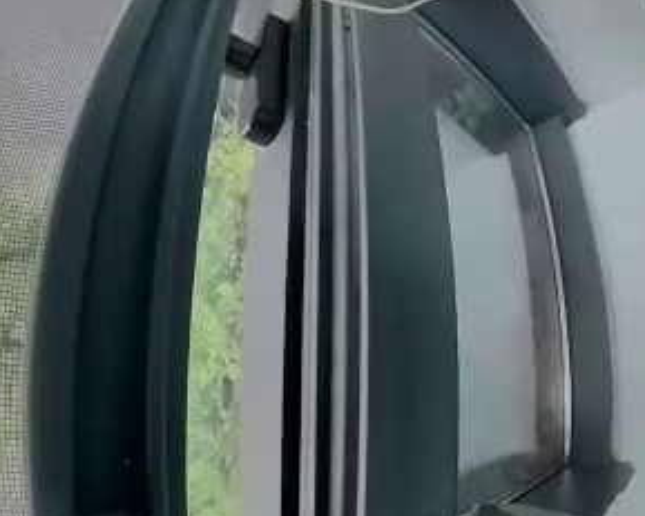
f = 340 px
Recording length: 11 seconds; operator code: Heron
I'm trying to figure out how much farther back the spot at pixel 565,235 is than the spot at pixel 623,307. Any idea? (in millimetres) A rough figure will do.
100 mm
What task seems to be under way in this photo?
Opening or closing a window
Next, the distance between the spot at pixel 378,208 and the spot at pixel 532,284. (in millimetres) A rough figure will do.
561 mm
how far is it the bar seen at 315,338 to the spot at pixel 565,235
(in millimetres) A rough figure will do.
703 mm
From this vantage point, how far off is the spot at pixel 465,110? (in millimetres) A rough figure will do.
621 mm
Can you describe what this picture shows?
A close view of a partly open, dark-framed window with a black handle, a mesh screen on the left and green foliage visible through the gap.
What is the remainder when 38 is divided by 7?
It is three
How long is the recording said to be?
The recording is 11 seconds long.
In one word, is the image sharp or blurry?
Blurry
